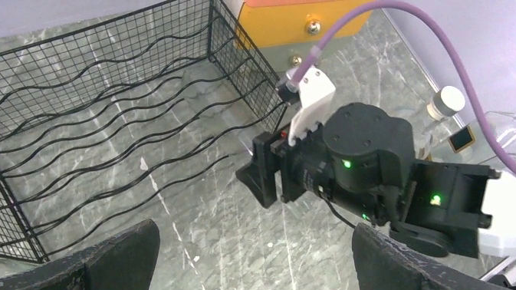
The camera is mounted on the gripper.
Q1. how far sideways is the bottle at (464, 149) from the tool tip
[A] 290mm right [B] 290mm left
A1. A

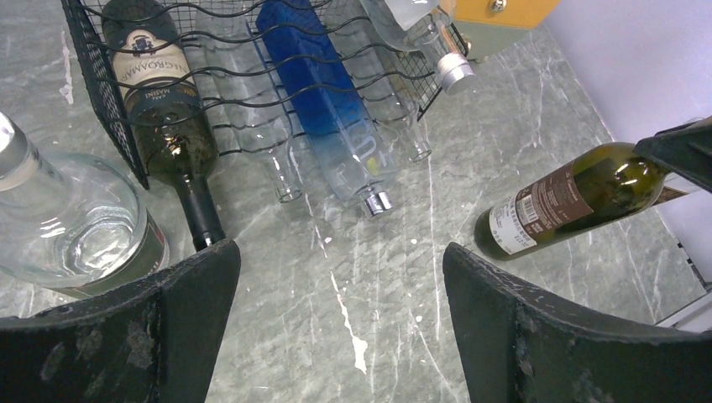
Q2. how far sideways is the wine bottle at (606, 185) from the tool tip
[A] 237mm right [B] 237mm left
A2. A

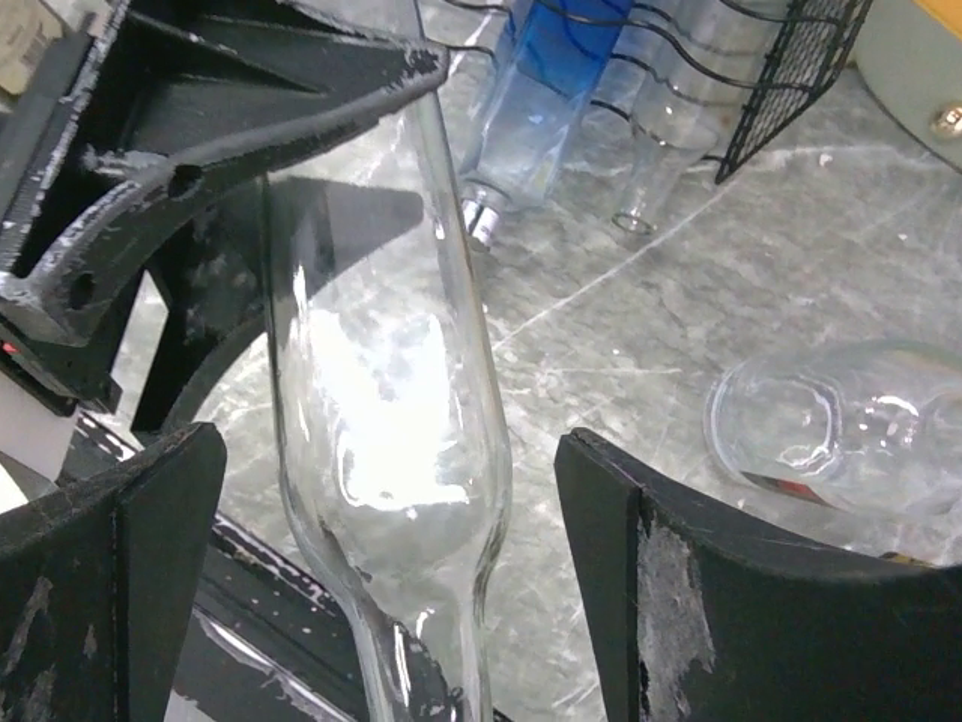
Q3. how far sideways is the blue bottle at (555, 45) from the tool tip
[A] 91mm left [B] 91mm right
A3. B

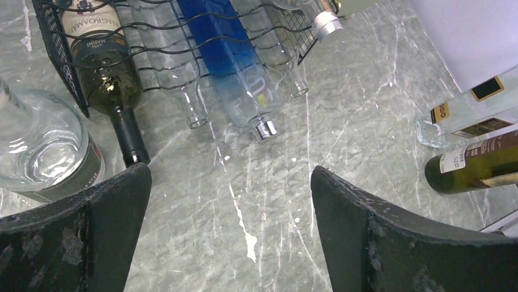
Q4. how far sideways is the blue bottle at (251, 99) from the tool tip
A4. 17mm right

